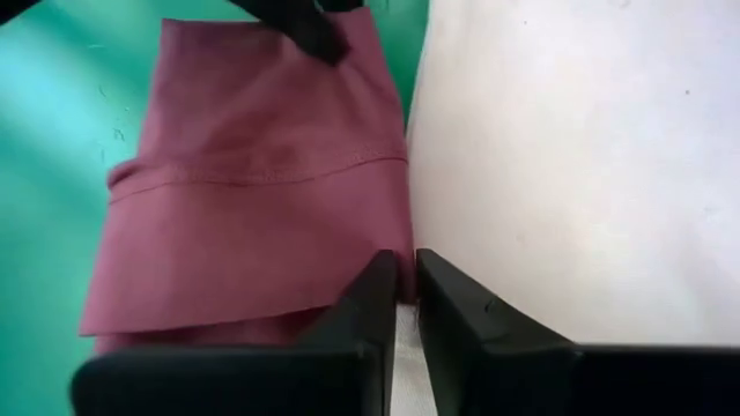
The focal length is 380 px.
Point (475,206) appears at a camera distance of 14 centimeters.
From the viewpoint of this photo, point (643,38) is 14 centimeters away.
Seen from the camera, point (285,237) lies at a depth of 13 centimeters.
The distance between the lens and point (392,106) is 14 centimeters.
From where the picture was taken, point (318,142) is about 14 centimeters away.
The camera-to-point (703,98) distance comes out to 12 centimeters.
